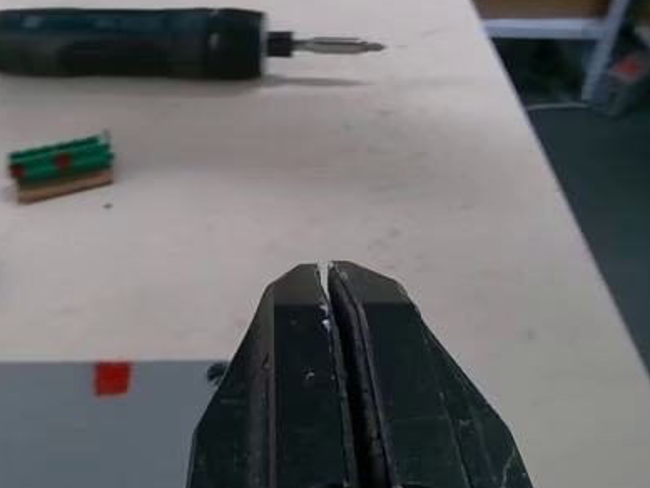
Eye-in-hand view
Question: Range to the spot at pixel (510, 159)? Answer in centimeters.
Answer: 33.9 centimeters

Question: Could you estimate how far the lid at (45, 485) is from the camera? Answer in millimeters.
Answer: 141 millimeters

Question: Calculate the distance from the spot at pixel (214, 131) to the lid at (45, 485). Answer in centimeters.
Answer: 23.1 centimeters

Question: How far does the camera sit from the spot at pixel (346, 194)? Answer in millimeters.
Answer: 311 millimeters

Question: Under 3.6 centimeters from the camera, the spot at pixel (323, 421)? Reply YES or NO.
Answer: NO

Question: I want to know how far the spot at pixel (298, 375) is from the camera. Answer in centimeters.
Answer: 6.8 centimeters

